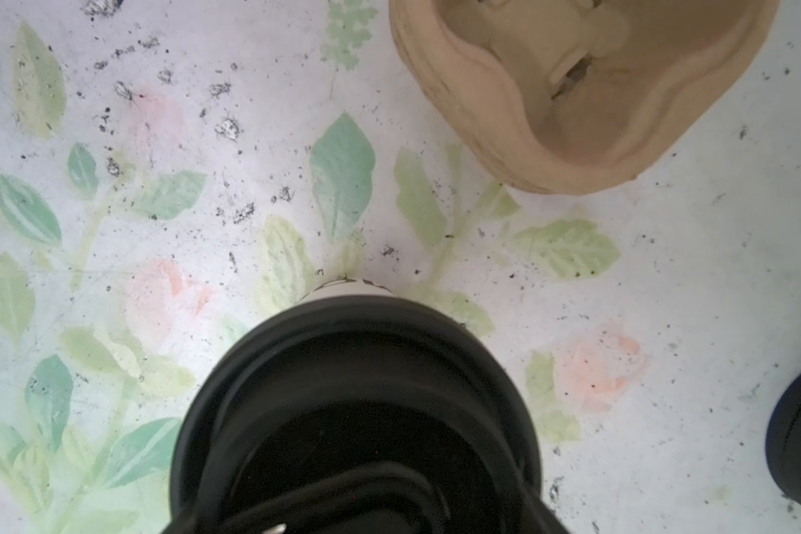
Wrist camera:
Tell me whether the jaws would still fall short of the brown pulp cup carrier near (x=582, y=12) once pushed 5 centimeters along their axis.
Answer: yes
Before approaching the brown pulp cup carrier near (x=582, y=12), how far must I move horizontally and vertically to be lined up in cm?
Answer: right 8.8 centimeters / up 10.2 centimeters
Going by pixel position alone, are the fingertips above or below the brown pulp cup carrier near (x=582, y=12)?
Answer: below
